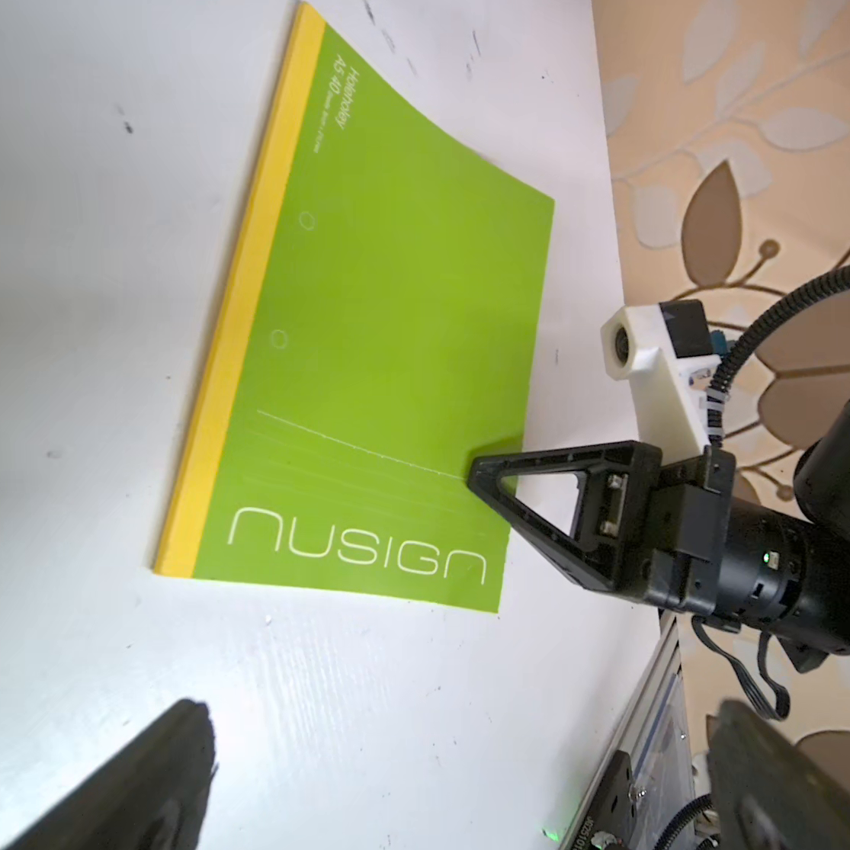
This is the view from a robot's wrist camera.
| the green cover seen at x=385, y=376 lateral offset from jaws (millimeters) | left by 36 |
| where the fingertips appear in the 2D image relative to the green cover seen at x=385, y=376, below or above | below |
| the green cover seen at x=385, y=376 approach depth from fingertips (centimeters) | 16.2 |
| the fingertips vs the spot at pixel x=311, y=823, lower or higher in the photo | higher |
